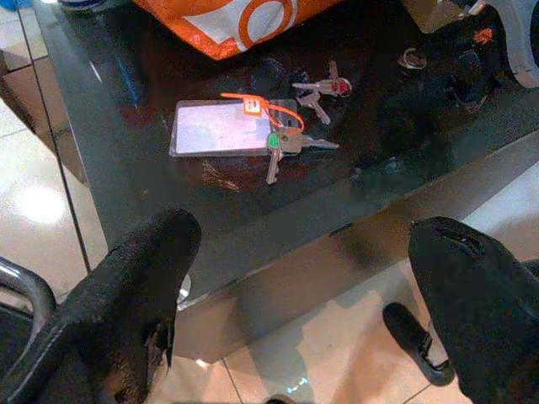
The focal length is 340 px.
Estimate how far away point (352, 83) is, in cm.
32.6
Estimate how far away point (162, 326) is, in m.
0.076
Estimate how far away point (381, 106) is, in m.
0.315
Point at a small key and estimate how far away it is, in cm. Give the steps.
Pixel: (274, 145)
Endpoints: (274, 183), (275, 132)
Size in pixels = sqrt((275 - 274)^2 + (183 - 132)^2) = 51 px
True size ≈ 4.4 cm
Distance = focal length * true size / size in pixels = 340 * 4.4 / 51 = 29.3 cm
